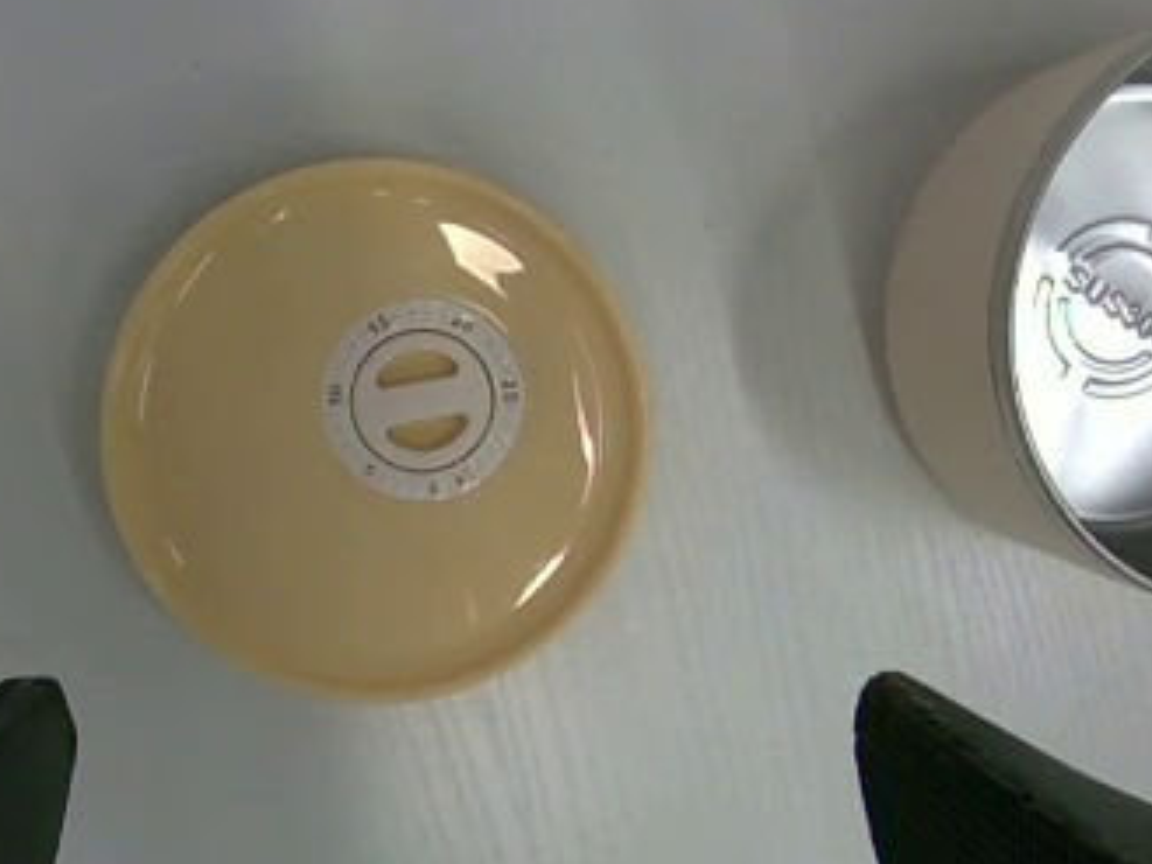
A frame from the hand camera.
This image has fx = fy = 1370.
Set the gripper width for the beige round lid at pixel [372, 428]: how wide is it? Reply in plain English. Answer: The beige round lid at pixel [372, 428] measures 114 mm across.
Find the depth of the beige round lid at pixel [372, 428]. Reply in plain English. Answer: The range from the camera to the beige round lid at pixel [372, 428] is 287 mm.
